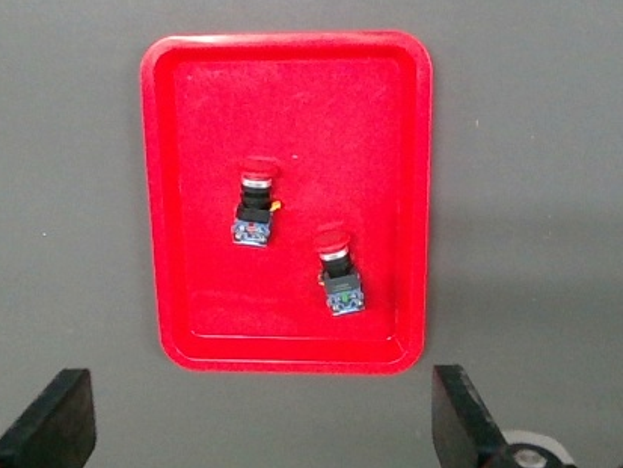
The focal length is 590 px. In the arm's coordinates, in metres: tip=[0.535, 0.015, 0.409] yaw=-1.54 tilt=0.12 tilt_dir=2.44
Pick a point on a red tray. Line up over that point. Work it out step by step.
Red tray: at (332, 106)
Spot straight below the gripper: (326, 172)
Gap right in the picture ≈ 0.007 m
Gap up in the picture ≈ 0.063 m
Picture right, in the arm's axes = (cos(yaw), sin(yaw)) = (cos(-1.54), sin(-1.54)) = (0.031, -1.000)
Picture up, in the arm's axes = (-sin(yaw), cos(yaw)) = (1.000, 0.031)
Move = gap right × picture right + gap up × picture up = 0.007 × (0.031, -1.000) + 0.063 × (1.000, 0.031) = (0.063, -0.005) m
Goal = tip + move = (0.535, 0.015) + (0.063, -0.005) = (0.598, 0.010) m
Distance to move = √(0.063² + (-0.005)²) = 0.063 m
Lined up before the move (within 0.02 m)? 0.063 ≥ 0.02, so no
